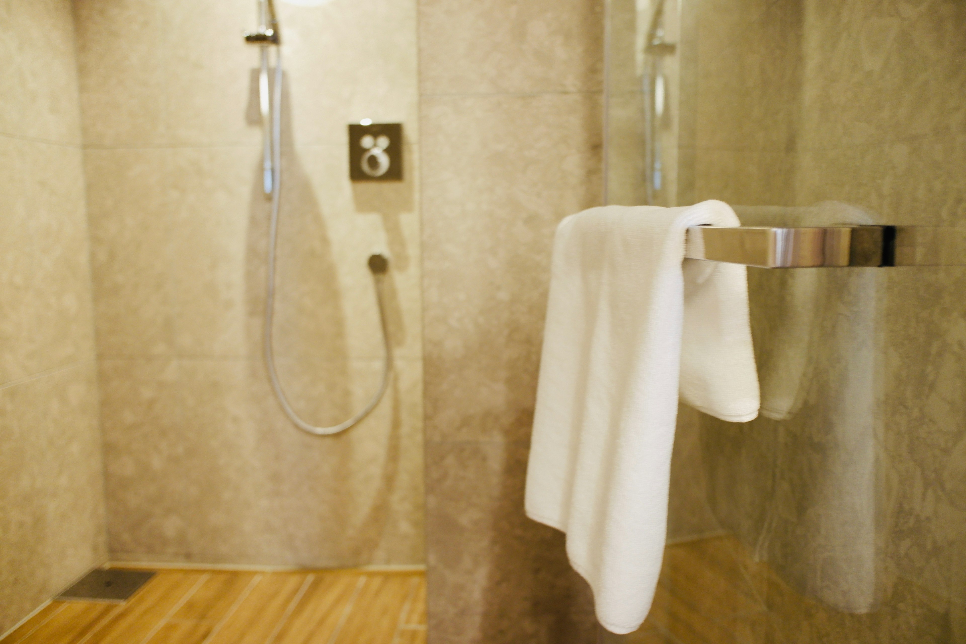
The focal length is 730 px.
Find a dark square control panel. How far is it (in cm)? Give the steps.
Position in the image: (376, 152)
Endpoints: (372, 180), (379, 123)
Size in pixels = √((379 - 372)² + (180 - 123)²) = 57 px
Actual size ≈ 14.1 cm
Depth = focal length · actual size / size in pixels = 730 · 14.1 / 57 = 180.6 cm
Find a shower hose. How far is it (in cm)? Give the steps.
Position in the image: (273, 235)
Endpoints: (262, 49), (337, 432)
Size in pixels = √((337 - 262)² + (432 - 49)²) = 390 px
Actual size ≈ 96.1 cm
Depth = focal length · actual size / size in pixels = 730 · 96.1 / 390 = 179.9 cm
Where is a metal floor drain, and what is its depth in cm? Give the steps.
Position in the image: (106, 585)
Endpoints: (57, 597), (154, 574)
Size in pixels = √((154 - 57)² + (597 - 574)²) = 100 px
Actual size ≈ 25.0 cm
Depth = focal length · actual size / size in pixels = 730 · 25.0 / 100 = 182.5 cm
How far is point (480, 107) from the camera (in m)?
1.35
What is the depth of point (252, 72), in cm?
181.0
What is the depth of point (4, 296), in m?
1.62
